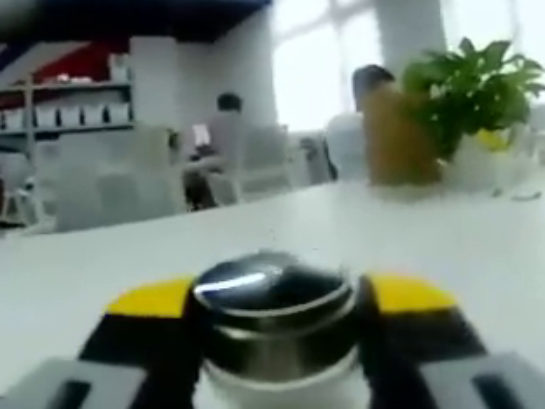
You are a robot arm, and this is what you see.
the point at (x=385, y=103) camera depth: 3.1 ft
depth to the point at (x=186, y=245): 2.1 ft
the point at (x=203, y=163) / the point at (x=385, y=103) distance: 6.9 ft
camera depth of the point at (x=203, y=163): 9.4 ft
